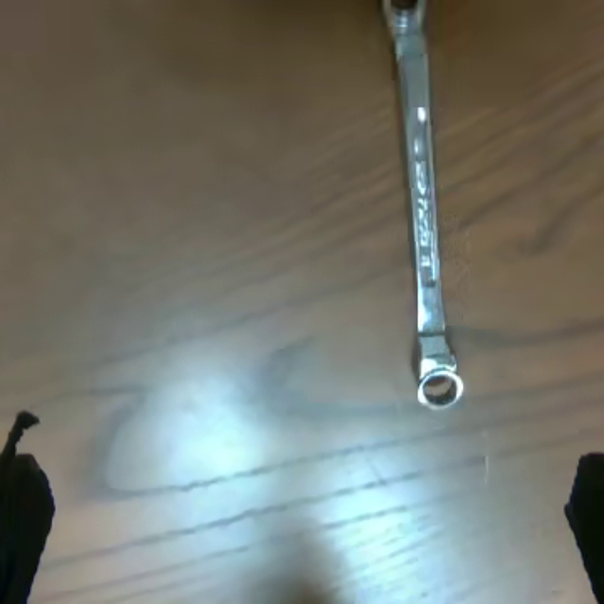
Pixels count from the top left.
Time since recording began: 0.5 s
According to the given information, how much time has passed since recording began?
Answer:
0.5 seconds
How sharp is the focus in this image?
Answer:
Somewhat soft and blurry
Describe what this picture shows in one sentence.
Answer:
A shiny metal wrench with ring-shaped ends lies on a brown wood-grain surface, with dark gripper parts visible at the left and right edges.
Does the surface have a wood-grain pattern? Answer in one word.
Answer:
Yes
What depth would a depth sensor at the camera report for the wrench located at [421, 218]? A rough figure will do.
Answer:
I'd estimate 21 centimeters.
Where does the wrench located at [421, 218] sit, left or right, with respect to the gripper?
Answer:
Right for the wrench located at [421, 218].
